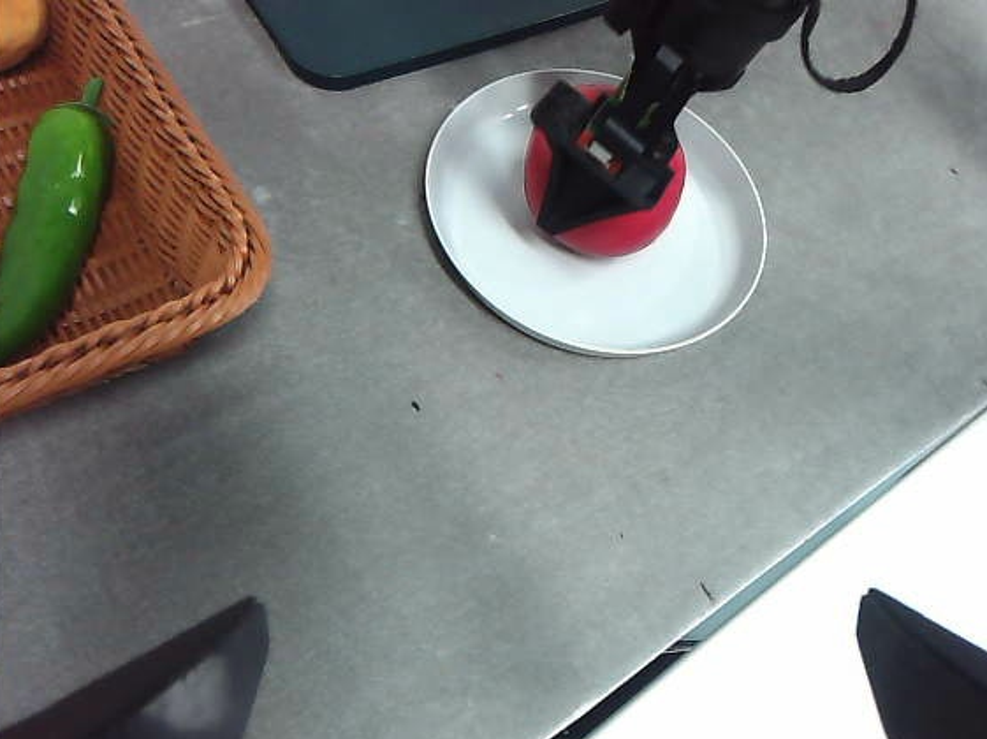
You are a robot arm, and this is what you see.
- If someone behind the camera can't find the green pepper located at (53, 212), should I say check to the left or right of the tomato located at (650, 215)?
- Left
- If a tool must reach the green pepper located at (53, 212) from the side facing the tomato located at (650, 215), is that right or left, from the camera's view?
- Right
